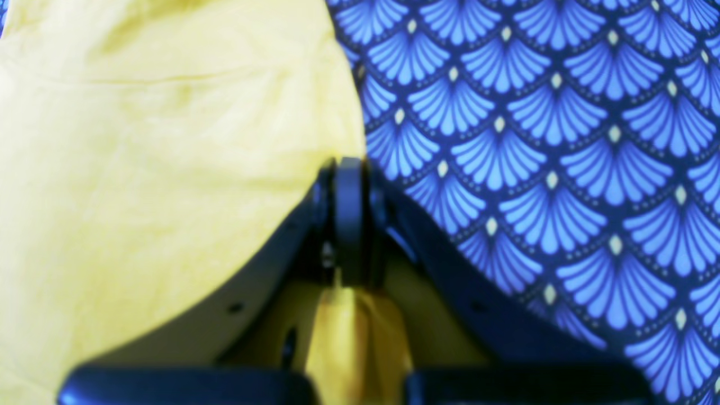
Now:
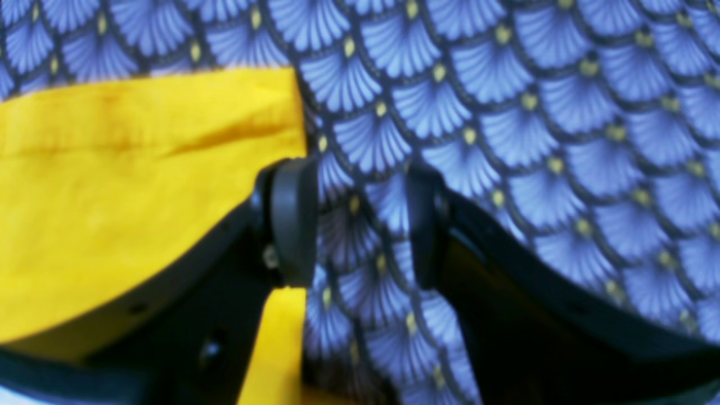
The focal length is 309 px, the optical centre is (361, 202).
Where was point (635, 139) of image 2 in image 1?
[577, 291]
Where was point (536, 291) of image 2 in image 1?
on the gripper
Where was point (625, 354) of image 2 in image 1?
on the gripper
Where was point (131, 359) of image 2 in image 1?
on the gripper
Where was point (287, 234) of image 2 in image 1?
moved
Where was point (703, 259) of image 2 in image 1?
out of view
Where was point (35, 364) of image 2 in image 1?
on the gripper
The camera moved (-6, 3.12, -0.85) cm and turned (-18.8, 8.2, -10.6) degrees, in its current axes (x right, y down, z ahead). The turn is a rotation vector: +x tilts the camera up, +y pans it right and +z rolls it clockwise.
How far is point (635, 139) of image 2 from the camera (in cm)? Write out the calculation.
Same point in image 1: (577, 291)
Lens distortion: small
Corrected for the turn = (577, 291) rotated by (18.8, -8.2, 10.6) degrees = (499, 214)
Disparity in x = 499 - 635 = -136 px
Pixels from centre = 499 - 361 = 138 px
Depth = (focal length * move right - pixels from centre * move ahead) / disparity = (309 * (-6) - 138 * (-0.85)) / (-136) = (-1854 - (-117.3)) / (-136) = -1736.7 / (-136) = 12.8 cm
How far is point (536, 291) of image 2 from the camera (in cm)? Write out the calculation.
Same point in image 1: it moves with the camera, so can't triangulate
Estimated depth ~ 5.8 cm
